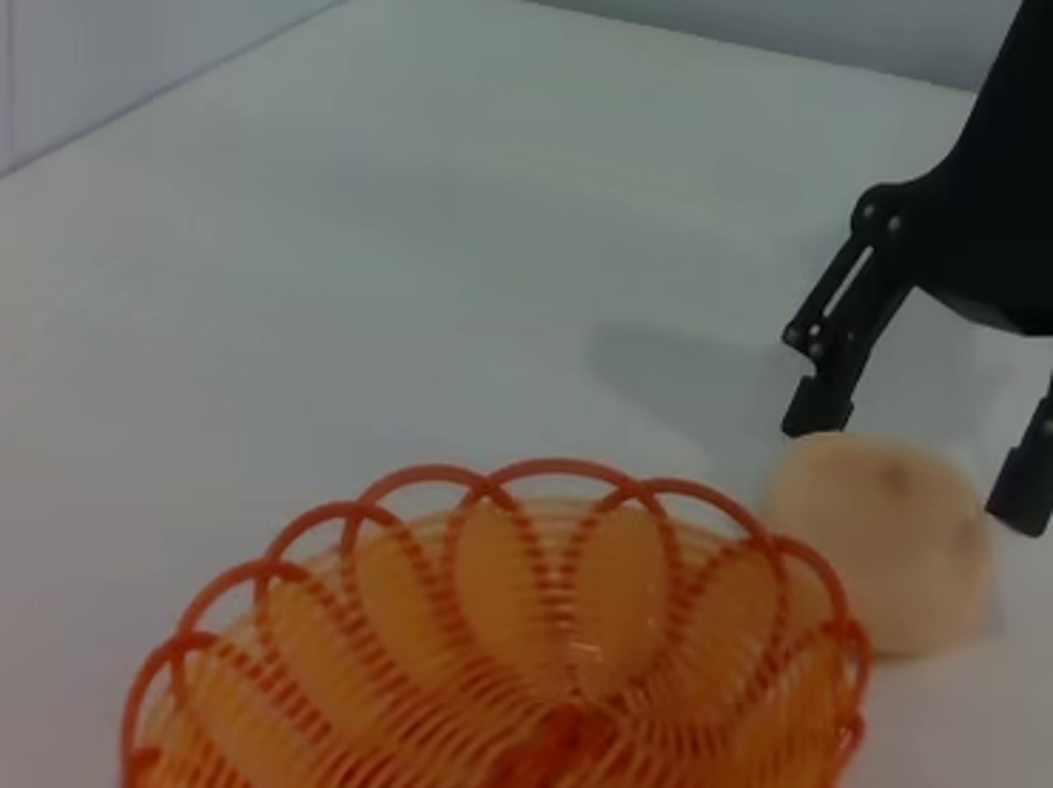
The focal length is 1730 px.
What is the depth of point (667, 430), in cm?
55.1
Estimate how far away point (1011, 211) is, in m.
0.455
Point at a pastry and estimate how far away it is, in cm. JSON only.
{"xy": [883, 556], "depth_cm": 46.5}
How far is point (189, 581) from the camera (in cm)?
45.2
